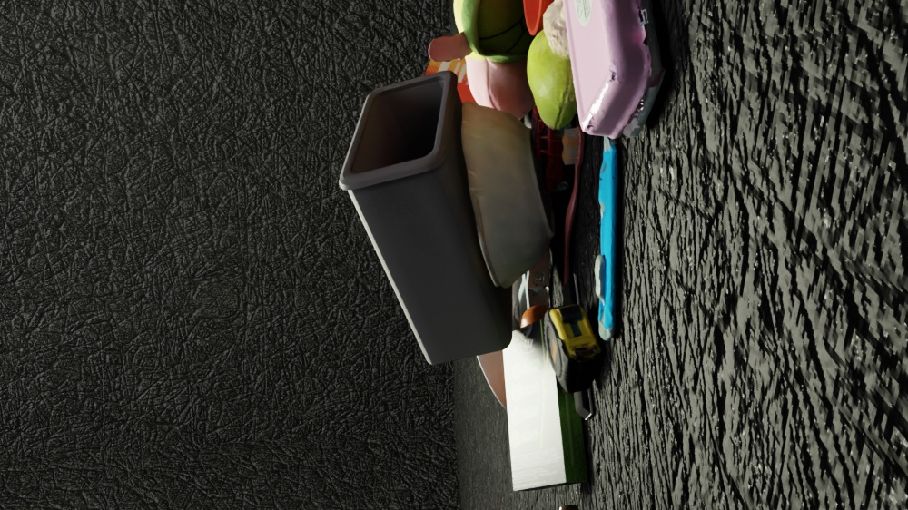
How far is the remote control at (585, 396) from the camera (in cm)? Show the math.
Edge pixels: (572, 276), (587, 419)
True size across the line of sight ~ 12.7 cm
Size in the image = sqrt((587 - 572)**2 + (419 - 276)**2) = 144 px
Focal length ~ 830 px
Depth = focal length * true size / size in the image = 830 * 12.7 / 144 = 73.2 cm
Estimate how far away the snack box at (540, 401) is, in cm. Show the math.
Edge pixels: (519, 331), (532, 489)
True size across the line of sight ~ 14.9 cm
Size in the image = sqrt((532 - 519)**2 + (489 - 331)**2) = 159 px
Depth = focal length * true size / size in the image = 830 * 14.9 / 159 = 77.8 cm
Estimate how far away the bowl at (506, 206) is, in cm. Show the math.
Edge pixels: (474, 103), (509, 287)
True size across the line of sight ~ 18.5 cm
Size in the image = sqrt((509 - 474)**2 + (287 - 103)**2) = 187 px
Depth = focal length * true size / size in the image = 830 * 18.5 / 187 = 82.1 cm
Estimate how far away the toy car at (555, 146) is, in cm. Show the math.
Edge pixels: (537, 113), (542, 189)
True size across the line of sight ~ 7.0 cm
Size in the image = sqrt((542 - 537)**2 + (189 - 113)**2) = 76 px
Depth = focal length * true size / size in the image = 830 * 7.0 / 76 = 76.4 cm
